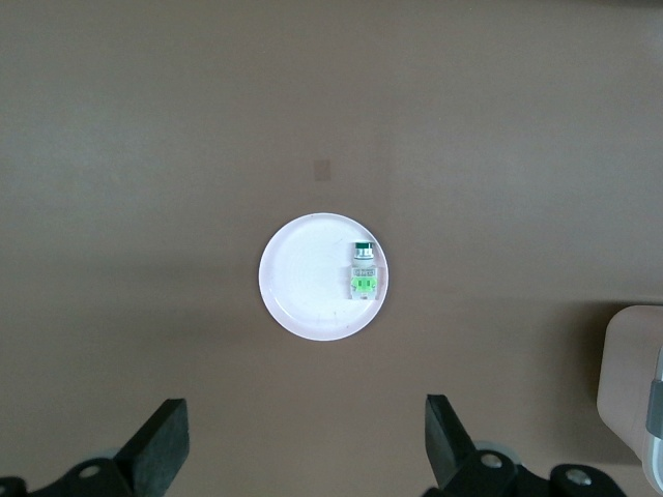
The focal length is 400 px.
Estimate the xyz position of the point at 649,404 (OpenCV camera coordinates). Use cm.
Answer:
(37.2, 17.9, 47.2)

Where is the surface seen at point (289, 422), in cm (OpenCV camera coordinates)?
(-6.9, 26.0, 61.3)

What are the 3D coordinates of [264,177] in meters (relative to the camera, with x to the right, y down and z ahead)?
(-0.100, -0.107, 0.571)

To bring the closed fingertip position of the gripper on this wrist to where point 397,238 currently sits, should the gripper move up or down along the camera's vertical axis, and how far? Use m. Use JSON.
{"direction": "up", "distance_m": 0.083}

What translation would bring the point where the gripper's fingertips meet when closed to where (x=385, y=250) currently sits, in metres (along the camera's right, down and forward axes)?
(0.084, -0.067, 0.420)

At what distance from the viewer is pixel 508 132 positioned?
0.566m

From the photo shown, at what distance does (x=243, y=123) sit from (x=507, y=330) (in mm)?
489

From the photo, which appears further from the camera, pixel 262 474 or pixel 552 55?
pixel 262 474

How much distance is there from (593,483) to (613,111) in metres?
0.633

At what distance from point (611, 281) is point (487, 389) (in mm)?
246

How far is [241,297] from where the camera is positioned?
1.936 feet

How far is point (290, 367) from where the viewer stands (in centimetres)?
60.3

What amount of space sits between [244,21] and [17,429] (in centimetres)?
69.4

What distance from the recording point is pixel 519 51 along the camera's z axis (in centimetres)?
55.4

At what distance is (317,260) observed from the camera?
58.5 cm

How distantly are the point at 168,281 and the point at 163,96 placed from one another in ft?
0.858

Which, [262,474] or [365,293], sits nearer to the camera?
[365,293]

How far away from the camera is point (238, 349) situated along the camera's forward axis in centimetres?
59.9

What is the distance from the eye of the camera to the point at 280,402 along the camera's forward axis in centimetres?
60.9

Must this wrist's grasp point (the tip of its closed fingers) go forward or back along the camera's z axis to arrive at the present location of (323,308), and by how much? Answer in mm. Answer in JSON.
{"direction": "forward", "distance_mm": 428}

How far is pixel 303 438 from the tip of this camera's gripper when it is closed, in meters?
0.505

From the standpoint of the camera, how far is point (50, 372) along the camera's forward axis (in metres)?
0.601

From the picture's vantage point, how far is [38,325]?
59.3cm

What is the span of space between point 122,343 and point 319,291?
12.02 inches
